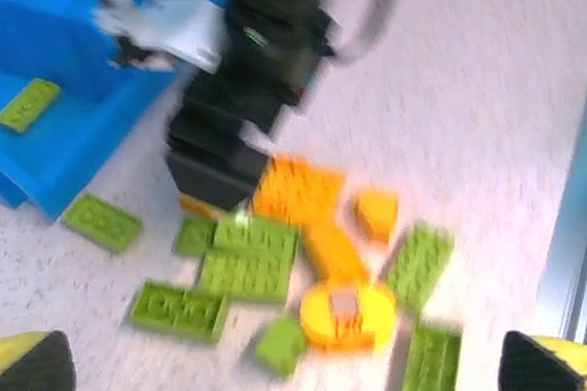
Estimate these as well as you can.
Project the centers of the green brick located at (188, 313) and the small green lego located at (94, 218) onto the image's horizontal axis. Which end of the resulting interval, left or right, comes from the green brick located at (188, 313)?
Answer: right
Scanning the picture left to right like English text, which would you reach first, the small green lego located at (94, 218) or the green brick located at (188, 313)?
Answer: the small green lego
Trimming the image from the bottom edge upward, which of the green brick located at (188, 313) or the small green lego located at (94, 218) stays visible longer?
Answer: the small green lego
